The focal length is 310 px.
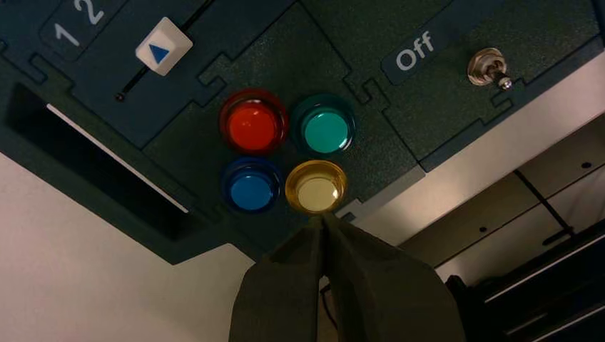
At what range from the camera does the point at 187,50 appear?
4.93 inches

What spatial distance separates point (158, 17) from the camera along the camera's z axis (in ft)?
0.405

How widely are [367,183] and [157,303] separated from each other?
0.274 meters

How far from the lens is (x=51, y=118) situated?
0.161m

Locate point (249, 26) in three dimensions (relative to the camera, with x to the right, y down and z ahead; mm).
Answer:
(-22, -61, 128)

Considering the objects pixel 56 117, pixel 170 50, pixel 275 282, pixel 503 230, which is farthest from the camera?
pixel 503 230

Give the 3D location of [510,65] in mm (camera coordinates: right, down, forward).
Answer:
(99, -51, 145)

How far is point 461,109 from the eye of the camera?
15.3 cm

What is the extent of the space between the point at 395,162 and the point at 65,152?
16.9cm

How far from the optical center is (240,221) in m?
0.172

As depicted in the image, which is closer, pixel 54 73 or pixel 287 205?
pixel 54 73

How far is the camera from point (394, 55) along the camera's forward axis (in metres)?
0.138

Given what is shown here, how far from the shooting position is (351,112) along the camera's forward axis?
146mm

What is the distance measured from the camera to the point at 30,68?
128 mm

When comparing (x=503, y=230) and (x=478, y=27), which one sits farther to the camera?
(x=503, y=230)

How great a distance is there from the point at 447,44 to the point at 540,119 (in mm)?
174

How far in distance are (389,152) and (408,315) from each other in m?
0.103
